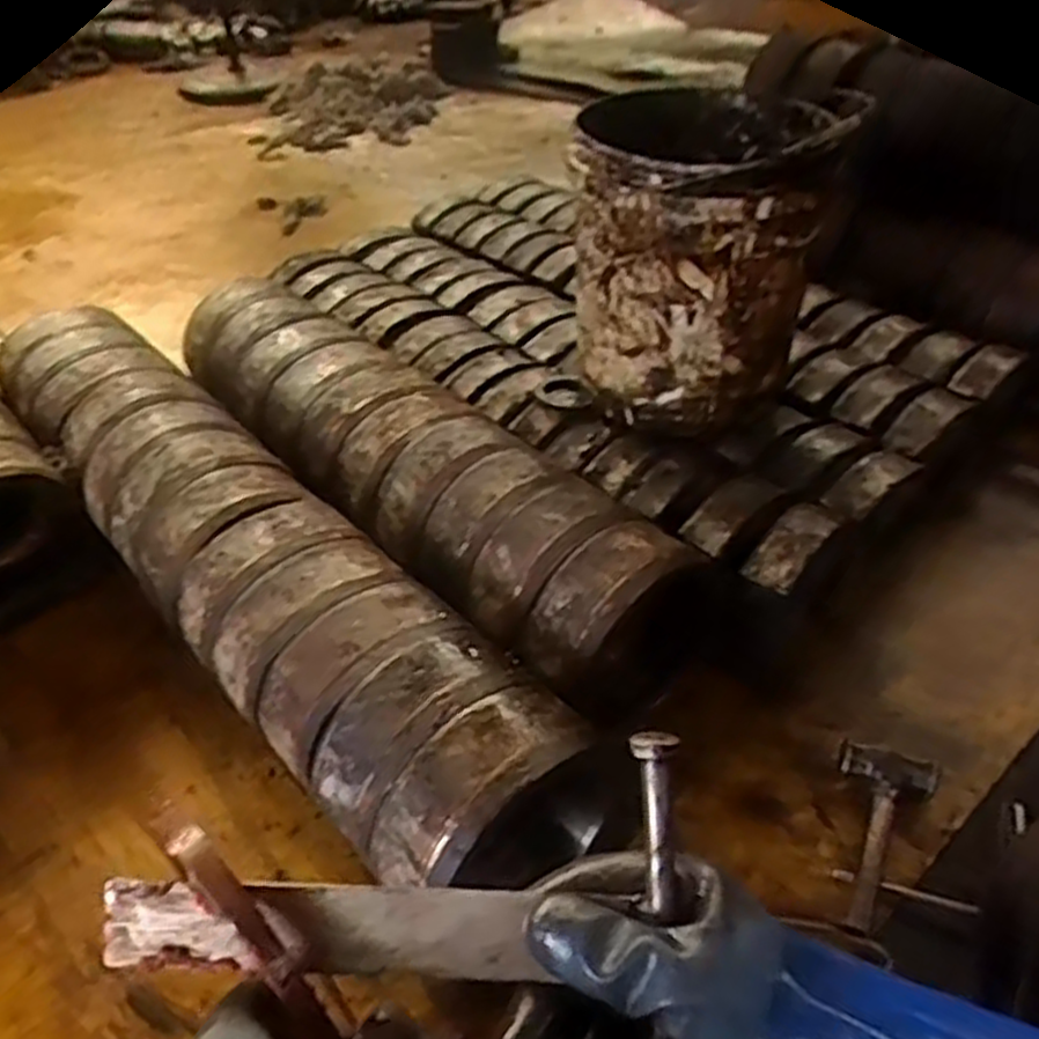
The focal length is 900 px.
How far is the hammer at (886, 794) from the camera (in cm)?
90.3
